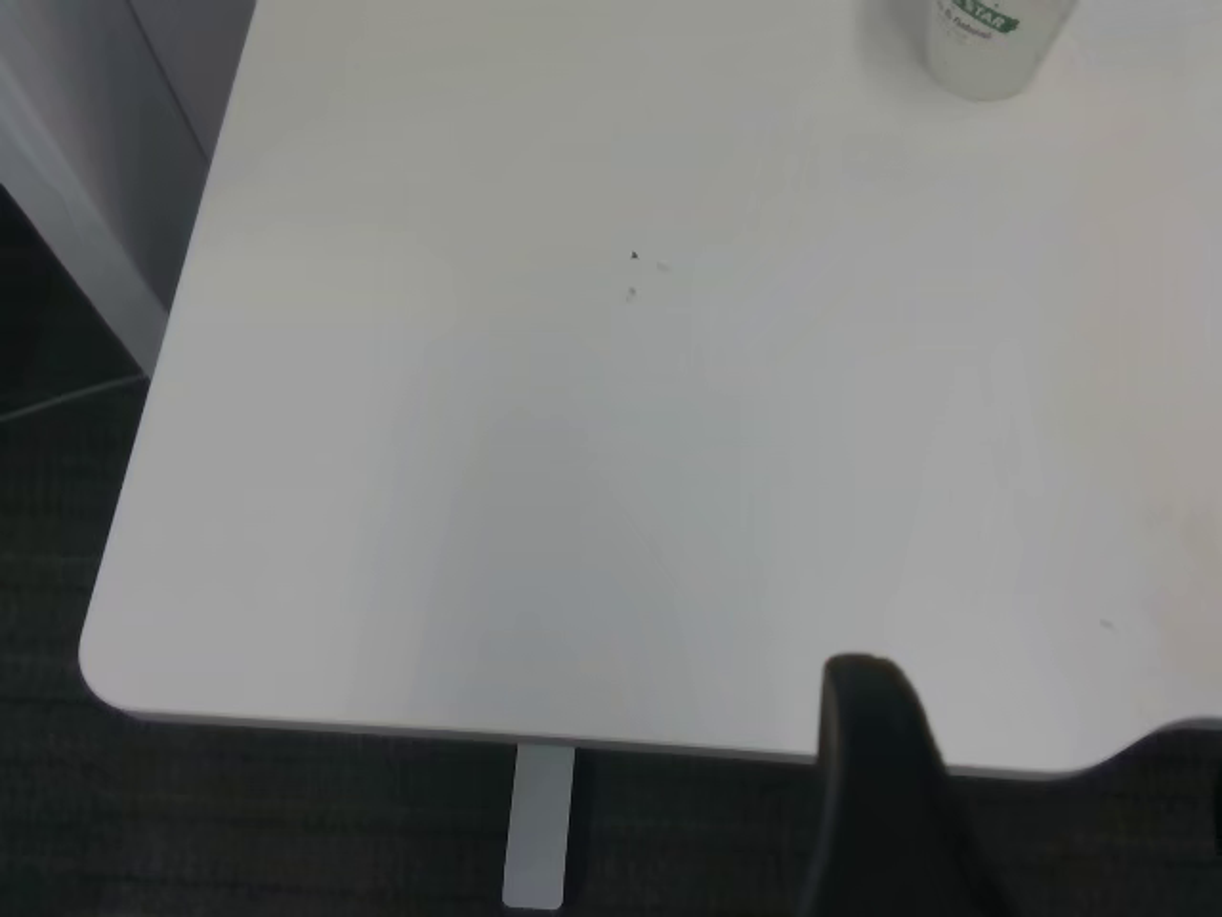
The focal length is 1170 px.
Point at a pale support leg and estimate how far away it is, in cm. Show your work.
Pixel: (537, 849)
Edges: (510, 824), (567, 829)
Size in pixels = √((567 - 510)² + (829 - 824)²) = 57 px
True size ≈ 6.5 cm
Distance from the camera = focal length · true size / size in pixels = 1170 · 6.5 / 57 = 133.4 cm
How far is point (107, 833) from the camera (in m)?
1.34
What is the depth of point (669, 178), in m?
0.60
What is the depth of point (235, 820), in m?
1.34
